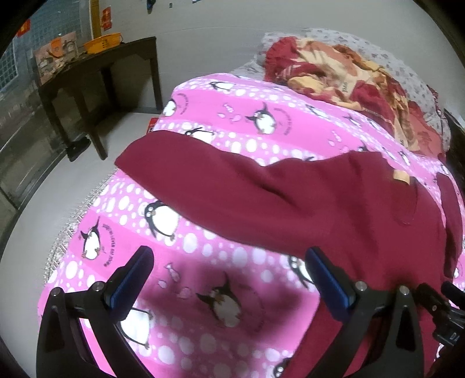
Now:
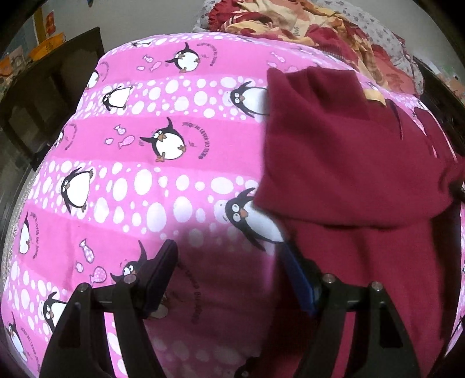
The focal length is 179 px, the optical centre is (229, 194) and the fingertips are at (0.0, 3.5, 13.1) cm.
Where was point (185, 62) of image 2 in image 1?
[263, 124]
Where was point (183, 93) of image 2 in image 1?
[261, 155]
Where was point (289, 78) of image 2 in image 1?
[342, 162]
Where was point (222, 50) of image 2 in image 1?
[295, 121]
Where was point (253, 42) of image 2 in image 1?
[318, 115]
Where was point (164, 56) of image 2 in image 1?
[243, 111]
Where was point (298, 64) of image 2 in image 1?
[350, 144]
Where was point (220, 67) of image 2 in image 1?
[292, 138]
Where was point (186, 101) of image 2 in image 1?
[263, 163]
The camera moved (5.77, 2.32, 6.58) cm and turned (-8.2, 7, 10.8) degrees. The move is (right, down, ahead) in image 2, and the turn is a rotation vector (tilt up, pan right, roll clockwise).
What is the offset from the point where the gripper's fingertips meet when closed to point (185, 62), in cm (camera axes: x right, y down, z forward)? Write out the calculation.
Match in image 1: (263, 124)
Lens distortion: too large to triangulate
Estimated depth ≈ 19.0 cm
Right of the camera ≈ -6.0 cm
Down from the camera ≈ -18.0 cm
Offset = (right, down, depth) - fingertips = (-6.0, -18.0, 19.0) - (0.0, 3.5, 13.1) = (-6.0, -21.5, 5.9) cm
If I closed now, would that point be between the fingertips? no
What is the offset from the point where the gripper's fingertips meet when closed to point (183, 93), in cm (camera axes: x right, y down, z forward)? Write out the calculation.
Match in image 1: (261, 155)
Lens distortion: too large to triangulate
Estimated depth ≈ 19.1 cm
Right of the camera ≈ -5.7 cm
Down from the camera ≈ -12.6 cm
Offset = (right, down, depth) - fingertips = (-5.7, -12.6, 19.1) - (0.0, 3.5, 13.1) = (-5.7, -16.1, 6.0) cm
If I closed now, would that point be between the fingertips? no
